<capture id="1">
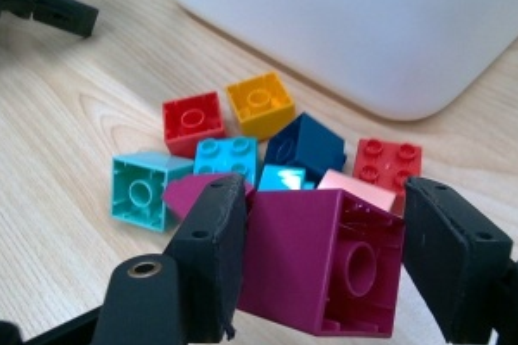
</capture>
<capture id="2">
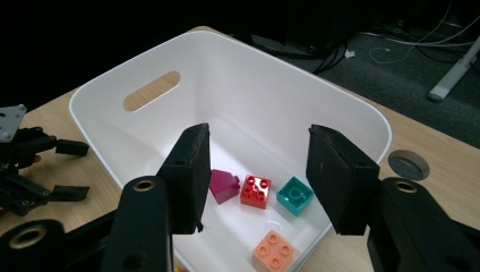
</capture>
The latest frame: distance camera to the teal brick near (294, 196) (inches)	12
